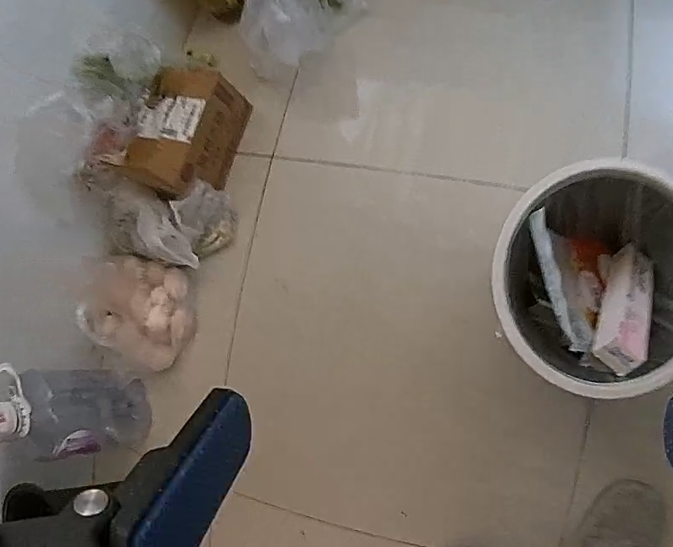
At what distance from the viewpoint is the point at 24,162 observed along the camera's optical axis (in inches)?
25.43

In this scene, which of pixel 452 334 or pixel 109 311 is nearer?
pixel 452 334

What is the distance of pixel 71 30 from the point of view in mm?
660

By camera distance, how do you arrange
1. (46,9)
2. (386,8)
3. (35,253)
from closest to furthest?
(46,9)
(35,253)
(386,8)

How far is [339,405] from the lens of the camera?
2.427 ft

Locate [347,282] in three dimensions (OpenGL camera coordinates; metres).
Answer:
(0.016, -0.013, -0.757)

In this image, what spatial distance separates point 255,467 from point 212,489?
0.73 m

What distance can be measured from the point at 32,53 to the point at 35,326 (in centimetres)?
39.8

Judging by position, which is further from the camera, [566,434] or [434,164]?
[434,164]

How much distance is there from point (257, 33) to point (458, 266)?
0.46 m

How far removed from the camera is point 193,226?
0.78m

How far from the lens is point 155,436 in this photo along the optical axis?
84.2 centimetres

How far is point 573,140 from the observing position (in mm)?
673

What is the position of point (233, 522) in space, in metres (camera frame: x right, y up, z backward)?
(-0.188, -0.408, -0.776)

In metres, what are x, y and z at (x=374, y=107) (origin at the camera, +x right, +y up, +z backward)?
(0.055, 0.261, -0.781)

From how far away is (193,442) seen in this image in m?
0.10

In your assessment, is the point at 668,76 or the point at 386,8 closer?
the point at 668,76

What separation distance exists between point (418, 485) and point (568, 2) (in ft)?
2.61

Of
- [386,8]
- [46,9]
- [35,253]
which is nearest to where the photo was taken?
[46,9]

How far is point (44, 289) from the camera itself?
28.34 inches

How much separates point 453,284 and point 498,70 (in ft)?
1.12

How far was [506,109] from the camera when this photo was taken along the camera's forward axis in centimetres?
71.1

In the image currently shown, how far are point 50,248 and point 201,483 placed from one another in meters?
0.77
